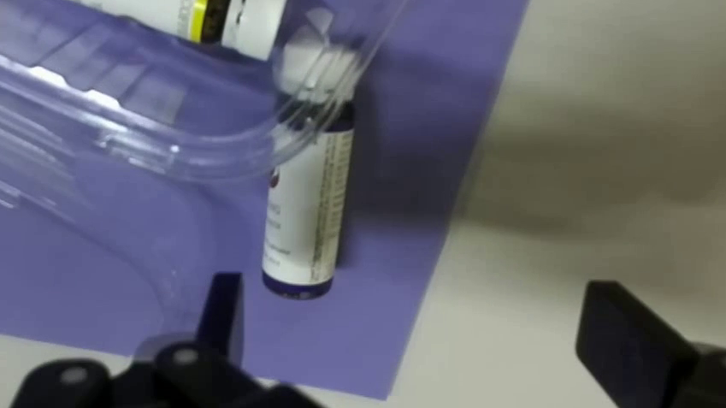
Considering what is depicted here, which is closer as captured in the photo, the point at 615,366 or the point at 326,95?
the point at 615,366

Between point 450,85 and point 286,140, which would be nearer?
point 286,140

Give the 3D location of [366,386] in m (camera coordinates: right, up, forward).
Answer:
(0.001, -0.071, 0.245)

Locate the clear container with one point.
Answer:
(174,161)

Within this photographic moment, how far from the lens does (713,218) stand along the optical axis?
0.769 ft

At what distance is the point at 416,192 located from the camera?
21.8 centimetres

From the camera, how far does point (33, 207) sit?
0.668 ft

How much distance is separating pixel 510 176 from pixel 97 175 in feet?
0.46

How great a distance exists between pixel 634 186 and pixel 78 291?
0.653 feet

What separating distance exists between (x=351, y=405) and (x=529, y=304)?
0.08 meters

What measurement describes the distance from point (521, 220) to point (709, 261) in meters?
0.07

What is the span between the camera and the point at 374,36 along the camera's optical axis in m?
0.20

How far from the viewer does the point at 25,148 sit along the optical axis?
196 mm

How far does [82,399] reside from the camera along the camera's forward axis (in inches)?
3.77

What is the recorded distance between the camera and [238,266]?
220 millimetres

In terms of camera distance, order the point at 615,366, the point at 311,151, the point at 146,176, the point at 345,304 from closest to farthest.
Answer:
the point at 615,366
the point at 311,151
the point at 146,176
the point at 345,304

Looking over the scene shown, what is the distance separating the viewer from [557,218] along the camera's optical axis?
228mm

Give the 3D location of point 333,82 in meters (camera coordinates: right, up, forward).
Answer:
(-0.009, 0.036, 0.188)
